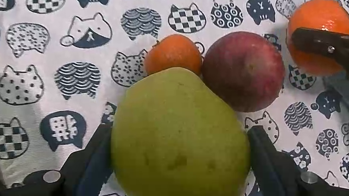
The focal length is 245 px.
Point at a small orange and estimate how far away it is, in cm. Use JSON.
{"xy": [172, 54], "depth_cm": 19.0}
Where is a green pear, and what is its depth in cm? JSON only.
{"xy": [180, 150], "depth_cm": 8.2}
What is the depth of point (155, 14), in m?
0.24
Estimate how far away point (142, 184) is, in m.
0.08
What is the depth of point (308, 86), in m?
0.26
